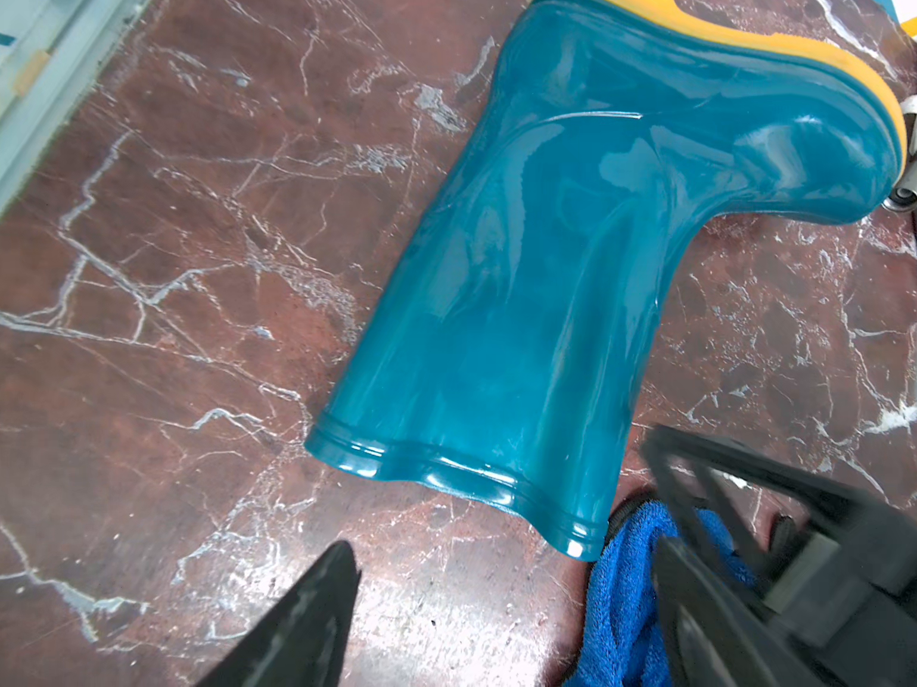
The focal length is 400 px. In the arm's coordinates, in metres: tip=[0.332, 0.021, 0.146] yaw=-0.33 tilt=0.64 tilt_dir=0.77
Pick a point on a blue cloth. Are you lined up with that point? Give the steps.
Blue cloth: pixel (622, 650)
Where the gripper would land if it went straight down: (432, 457)
Error right in the image ≈ 0.106 m
Error up in the image ≈ -0.104 m
Image right, in the arm's axes = (cos(yaw), sin(yaw)) = (cos(-0.33), sin(-0.33)) = (0.946, -0.324)
Image up, in the arm's axes = (-sin(yaw), cos(yaw)) = (0.324, 0.946)
Move = error right × image right + error up × image up = 0.106 × (0.946, -0.324) + (-0.104) × (0.324, 0.946) = (0.067, -0.133) m
Goal = tip + move = (0.332, 0.021) + (0.067, -0.133) = (0.399, -0.112) m
Length of the move = √(0.067² + (-0.133)²) = 0.149 m
Lined up (within 0.02 m)? 0.149 ≥ 0.02, so no
